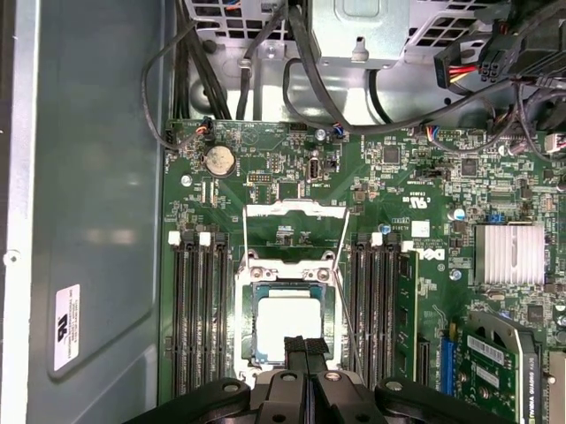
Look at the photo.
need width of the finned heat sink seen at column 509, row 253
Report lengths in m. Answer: 0.05 m
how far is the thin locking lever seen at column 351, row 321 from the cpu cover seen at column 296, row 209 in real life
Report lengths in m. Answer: 0.09 m
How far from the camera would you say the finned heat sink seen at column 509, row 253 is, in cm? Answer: 24 cm
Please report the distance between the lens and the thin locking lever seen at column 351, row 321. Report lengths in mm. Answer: 248 mm
